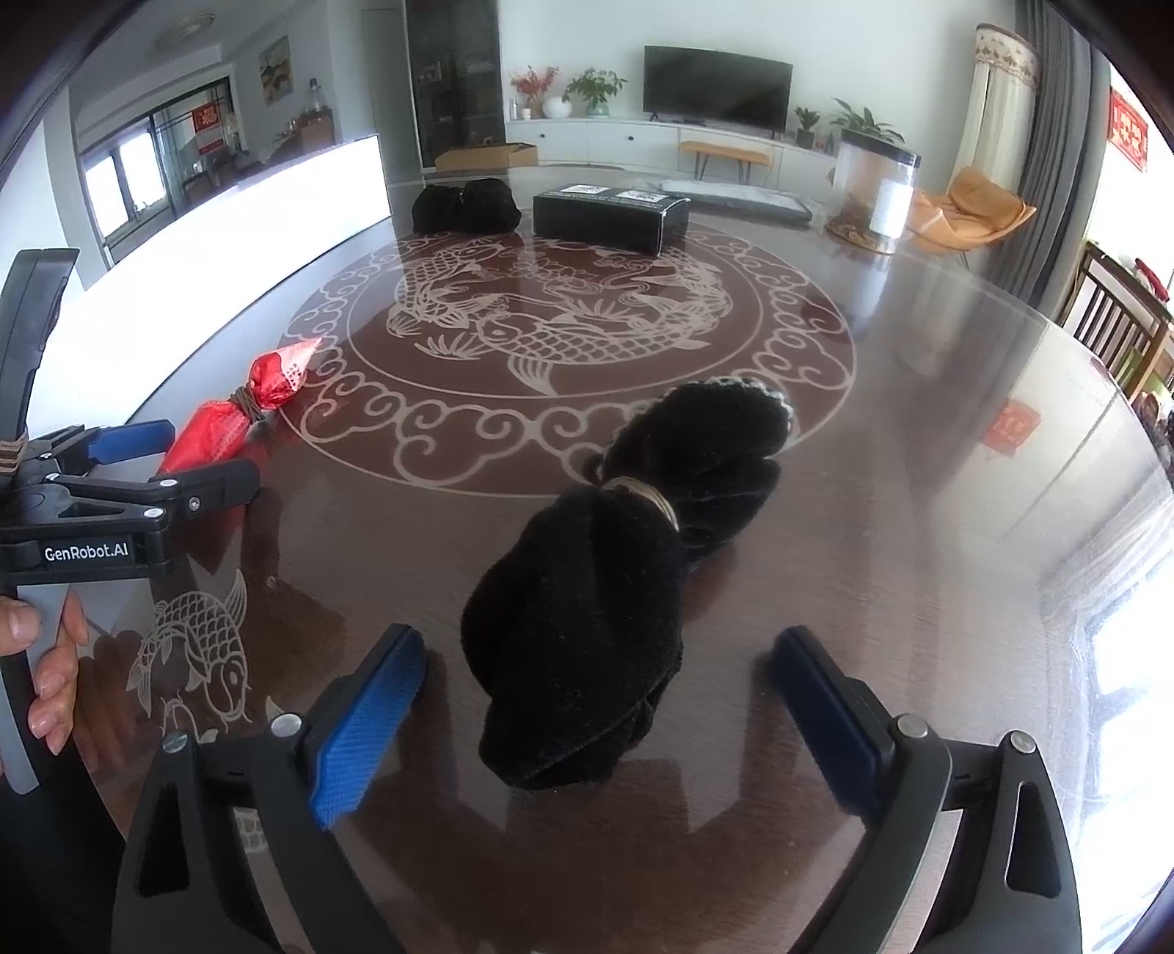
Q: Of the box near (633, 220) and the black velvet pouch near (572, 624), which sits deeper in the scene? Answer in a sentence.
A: Of the box near (633, 220) and the black velvet pouch near (572, 624), the more remote from the camera is the box.
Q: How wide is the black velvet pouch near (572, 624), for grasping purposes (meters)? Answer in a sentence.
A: The real width of the black velvet pouch near (572, 624) is roughly 0.032 meters.
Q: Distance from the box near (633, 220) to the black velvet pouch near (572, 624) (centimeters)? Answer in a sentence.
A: The estimated distance from the box near (633, 220) to the black velvet pouch near (572, 624) is 28.0 centimeters.
